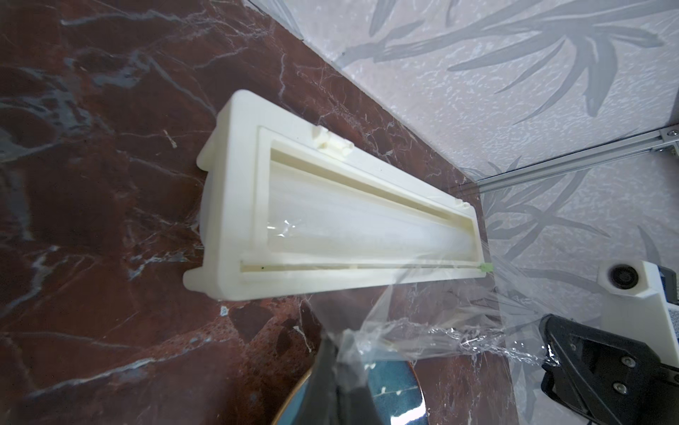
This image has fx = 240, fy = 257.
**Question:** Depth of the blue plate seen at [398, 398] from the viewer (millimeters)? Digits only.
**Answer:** 232

